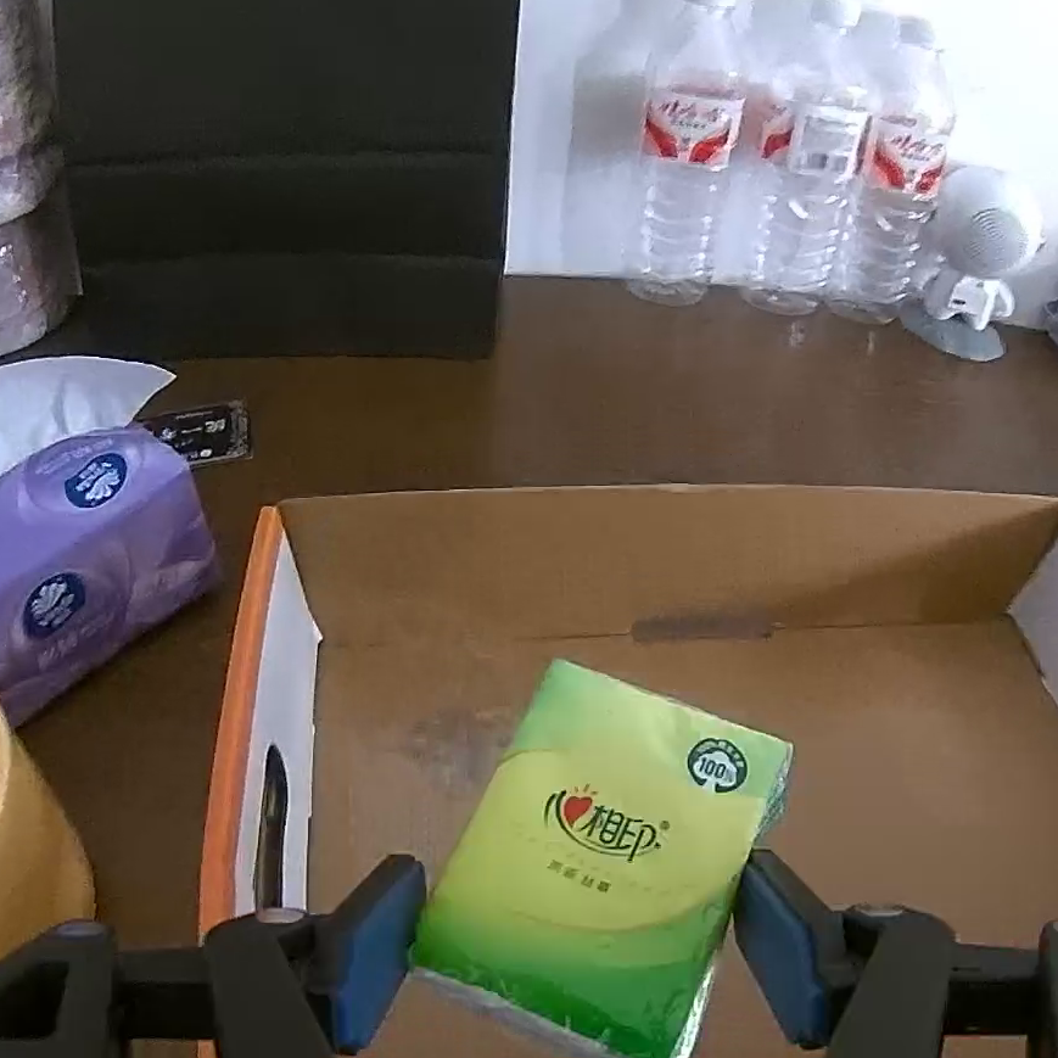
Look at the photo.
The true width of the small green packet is 1.8 inches.
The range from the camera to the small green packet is 5.8 inches.
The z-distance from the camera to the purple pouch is 11.2 inches.
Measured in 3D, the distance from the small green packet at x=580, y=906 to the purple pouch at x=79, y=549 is 9.4 inches.
